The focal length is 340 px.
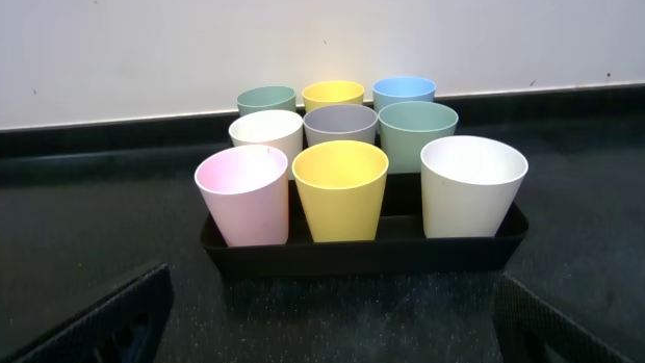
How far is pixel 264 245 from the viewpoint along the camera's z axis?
0.281 metres

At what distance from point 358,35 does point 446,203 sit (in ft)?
1.126

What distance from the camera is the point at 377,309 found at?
268 mm

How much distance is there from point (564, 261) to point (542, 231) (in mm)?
39

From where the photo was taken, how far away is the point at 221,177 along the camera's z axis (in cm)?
31.9

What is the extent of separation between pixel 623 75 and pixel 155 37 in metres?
0.754

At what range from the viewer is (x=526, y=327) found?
0.079 metres

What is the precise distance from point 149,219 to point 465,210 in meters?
0.342

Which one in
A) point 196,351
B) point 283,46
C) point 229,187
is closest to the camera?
point 196,351

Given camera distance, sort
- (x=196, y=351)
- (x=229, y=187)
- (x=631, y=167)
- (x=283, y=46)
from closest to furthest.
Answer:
(x=196, y=351)
(x=229, y=187)
(x=631, y=167)
(x=283, y=46)

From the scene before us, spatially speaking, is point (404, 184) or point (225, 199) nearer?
point (225, 199)

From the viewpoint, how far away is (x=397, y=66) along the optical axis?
544 millimetres

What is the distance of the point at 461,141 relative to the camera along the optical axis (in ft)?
1.066

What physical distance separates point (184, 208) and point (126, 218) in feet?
0.227

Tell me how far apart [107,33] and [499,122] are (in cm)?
63.9

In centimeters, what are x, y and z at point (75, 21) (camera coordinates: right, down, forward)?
(-37.4, -24.2, 49.9)

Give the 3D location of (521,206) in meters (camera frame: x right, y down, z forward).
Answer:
(0.217, 0.027, 0.369)

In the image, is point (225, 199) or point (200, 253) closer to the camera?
point (225, 199)

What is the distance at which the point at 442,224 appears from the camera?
0.297m

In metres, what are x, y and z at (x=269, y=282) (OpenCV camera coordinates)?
(-0.047, 0.090, 0.300)

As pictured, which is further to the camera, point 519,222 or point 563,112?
point 563,112

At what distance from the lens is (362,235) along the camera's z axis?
300 millimetres

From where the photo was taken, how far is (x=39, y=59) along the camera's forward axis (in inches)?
20.67
